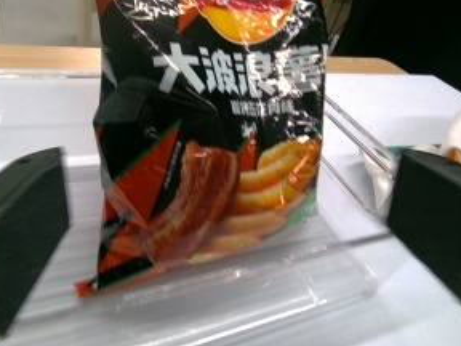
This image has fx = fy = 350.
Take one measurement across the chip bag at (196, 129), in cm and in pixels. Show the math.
Actual size ~ 11.7 cm
Edge pixels: (96, 125), (321, 136)
Size in the image = sqrt((321 - 96)**2 + (136 - 125)**2) = 225 px
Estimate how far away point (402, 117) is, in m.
0.450
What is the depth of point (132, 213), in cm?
17.0
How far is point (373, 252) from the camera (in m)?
0.255
